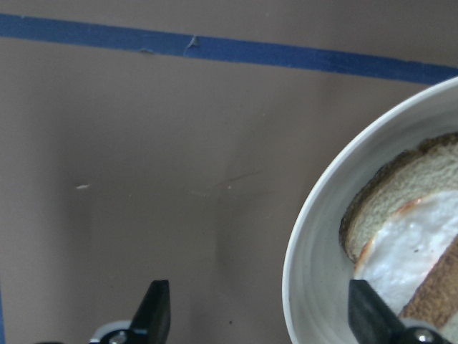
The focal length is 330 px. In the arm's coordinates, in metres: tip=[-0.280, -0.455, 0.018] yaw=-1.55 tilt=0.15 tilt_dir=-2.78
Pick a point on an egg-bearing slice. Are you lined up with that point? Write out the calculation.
Egg-bearing slice: pixel (396, 259)
Going straight down, the gripper lands at: (250, 263)
Gap right in the image ≈ 0.068 m
Gap up in the image ≈ 0.014 m
Image right, in the arm's axes = (cos(yaw), sin(yaw)) = (cos(-1.55), sin(-1.55)) = (0.021, -1.000)
Image up, in the arm's axes = (-sin(yaw), cos(yaw)) = (1.000, 0.021)
Move = gap right × image right + gap up × image up = 0.068 × (0.021, -1.000) + 0.014 × (1.000, 0.021) = (0.015, -0.068) m
Target = tip + move = (-0.280, -0.455) + (0.015, -0.068) = (-0.265, -0.523) m
Distance to move = √(0.015² + (-0.068)²) = 0.070 m
Lined up (within 0.02 m)? 0.070 ≥ 0.02, so no
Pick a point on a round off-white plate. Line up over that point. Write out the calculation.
Round off-white plate: pixel (317, 269)
Going straight down, the gripper lands at: (250, 263)
Gap right in the image ≈ 0.035 m
Gap up in the image ≈ 0.001 m
Image right, in the arm's axes = (cos(yaw), sin(yaw)) = (cos(-1.55), sin(-1.55)) = (0.021, -1.000)
Image up, in the arm's axes = (-sin(yaw), cos(yaw)) = (1.000, 0.021)
Move = gap right × image right + gap up × image up = 0.035 × (0.021, -1.000) + 0.001 × (1.000, 0.021) = (0.002, -0.035) m
Target = tip + move = (-0.280, -0.455) + (0.002, -0.035) = (-0.278, -0.490) m
Distance to move = √(0.002² + (-0.035)²) = 0.035 m
Lined up before moving (within 0.02 m)? 0.035 ≥ 0.02, so no
